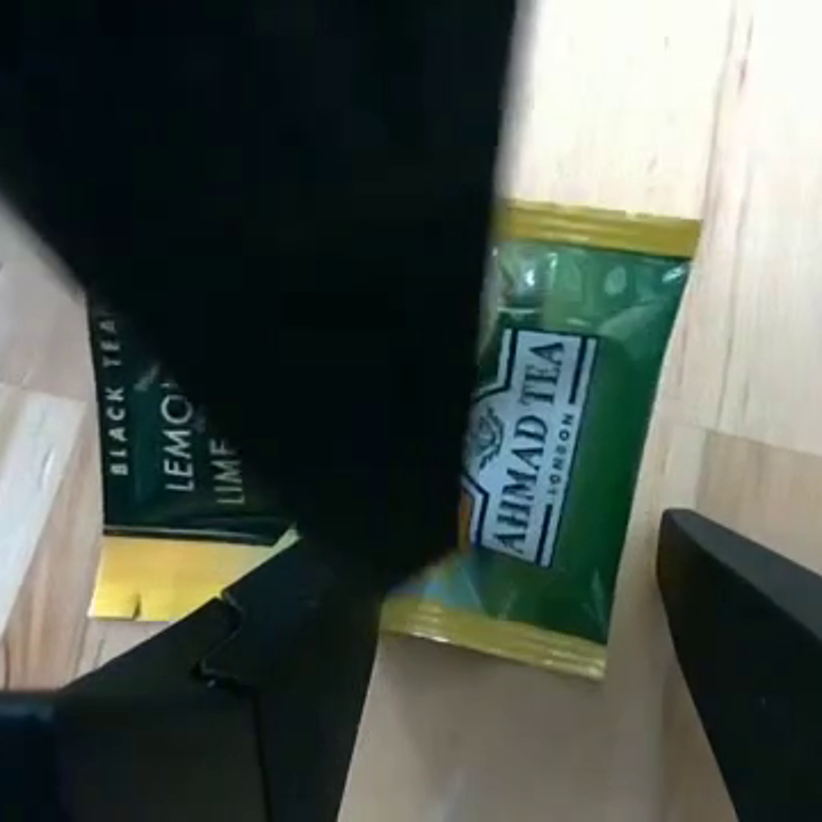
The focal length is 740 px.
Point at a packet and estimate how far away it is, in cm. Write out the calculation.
Position in the image: (590, 266)
Edges: (491, 651), (587, 211)
Size in the image = sqrt((587 - 491)^2 + (651 - 211)^2) = 450 px
True size: about 6.0 cm
Distance = focal length * true size / size in the image = 740 * 6.0 / 450 = 9.9 cm
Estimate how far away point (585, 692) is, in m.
0.101
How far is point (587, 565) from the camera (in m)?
0.097
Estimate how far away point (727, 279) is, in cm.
11.4
